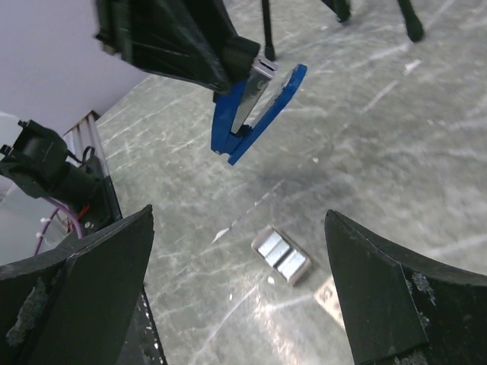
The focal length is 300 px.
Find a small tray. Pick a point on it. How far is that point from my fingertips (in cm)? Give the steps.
Where the fingertips would meet: pixel (238, 218), depth ≈ 14.9 cm
Small tray: pixel (279, 251), depth ≈ 29.0 cm
Ahead = object depth − fingertip depth = 29.0 − 14.9 = 14.1 cm
Right of the fingertips ≈ 3.5 cm
Down from the fingertips ≈ 5.0 cm
Straight-line distance = √(ahead² + right² + down²) = √(14.1² + 3.5² + 5.0²) = 15.4 cm
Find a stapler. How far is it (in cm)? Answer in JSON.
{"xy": [233, 136], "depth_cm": 29.7}
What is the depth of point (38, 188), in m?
0.43
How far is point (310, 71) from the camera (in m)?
0.43
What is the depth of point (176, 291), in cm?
33.7
